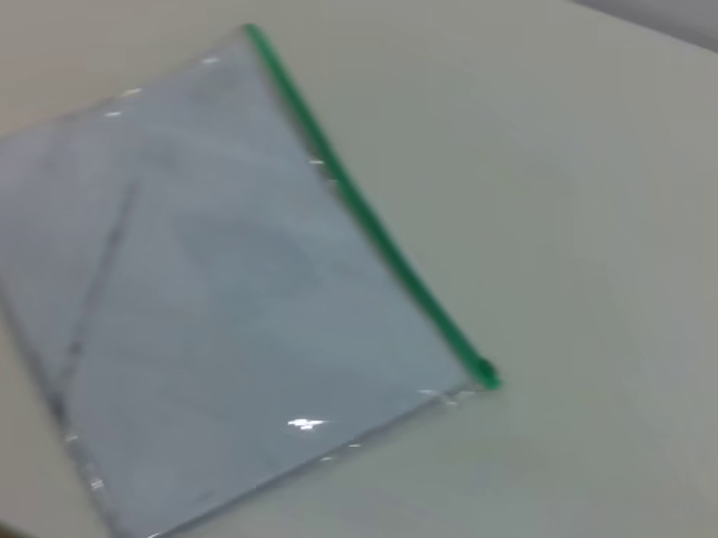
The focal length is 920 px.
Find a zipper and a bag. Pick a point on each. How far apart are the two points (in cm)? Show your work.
Zipper: pixel (371, 221), depth ≈ 60.1 cm
Bag: pixel (211, 275), depth ≈ 57.0 cm
Gap across the image ≈ 10.5 cm
Depth gap = 60.1 − 57.0 = 3.1 cm
Total distance = √(gap across the image² + depth gap²) = √(10.5² + 3.1²) = 10.9 cm
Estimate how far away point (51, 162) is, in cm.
60.7
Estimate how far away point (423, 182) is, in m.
0.624
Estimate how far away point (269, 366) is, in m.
0.539
